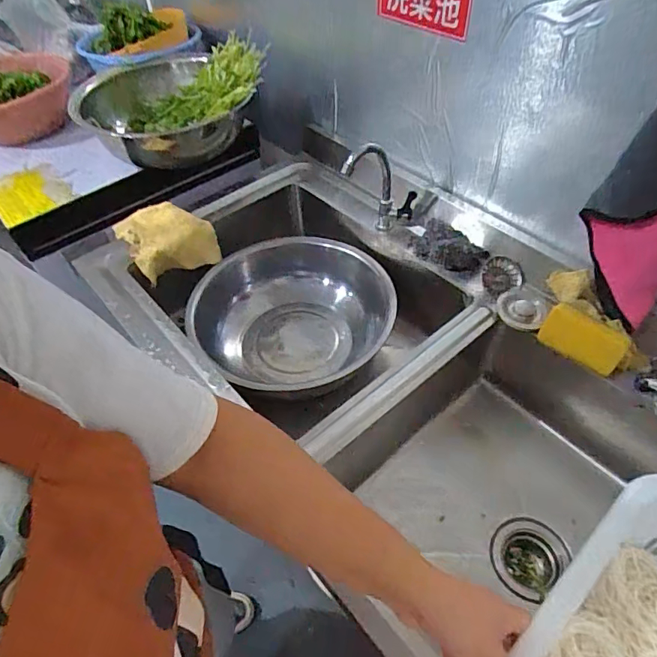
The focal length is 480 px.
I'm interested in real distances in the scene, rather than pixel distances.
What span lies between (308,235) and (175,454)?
76.6 centimetres

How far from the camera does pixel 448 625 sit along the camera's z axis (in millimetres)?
353

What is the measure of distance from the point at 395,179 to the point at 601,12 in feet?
1.469

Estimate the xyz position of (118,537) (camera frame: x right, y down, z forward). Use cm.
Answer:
(-10.8, 10.7, 24.9)

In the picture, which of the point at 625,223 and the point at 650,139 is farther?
the point at 625,223

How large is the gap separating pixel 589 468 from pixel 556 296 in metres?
0.280

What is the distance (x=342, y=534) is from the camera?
361 millimetres

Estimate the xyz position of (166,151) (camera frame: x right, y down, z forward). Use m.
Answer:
(-0.338, -0.368, 1.007)

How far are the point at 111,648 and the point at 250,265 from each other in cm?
79.2

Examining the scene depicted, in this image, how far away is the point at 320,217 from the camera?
1034 millimetres

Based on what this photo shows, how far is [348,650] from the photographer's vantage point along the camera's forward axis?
45.35 inches

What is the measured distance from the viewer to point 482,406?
872 millimetres

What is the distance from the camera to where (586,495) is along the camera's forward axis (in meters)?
0.743

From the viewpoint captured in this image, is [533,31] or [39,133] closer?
[533,31]

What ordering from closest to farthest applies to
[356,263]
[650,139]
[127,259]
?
1. [650,139]
2. [127,259]
3. [356,263]

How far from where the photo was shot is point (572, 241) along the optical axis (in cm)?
79.8

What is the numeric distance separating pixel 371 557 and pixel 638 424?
1.899 feet

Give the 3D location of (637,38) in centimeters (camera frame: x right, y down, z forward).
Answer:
(38.5, -36.2, 60.4)

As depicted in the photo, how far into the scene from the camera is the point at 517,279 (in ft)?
2.721

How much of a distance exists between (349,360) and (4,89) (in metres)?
1.022

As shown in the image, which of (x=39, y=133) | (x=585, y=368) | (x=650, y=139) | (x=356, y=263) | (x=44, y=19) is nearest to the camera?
(x=650, y=139)

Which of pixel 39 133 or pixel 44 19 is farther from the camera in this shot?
pixel 44 19

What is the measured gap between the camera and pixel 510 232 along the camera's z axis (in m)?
0.854
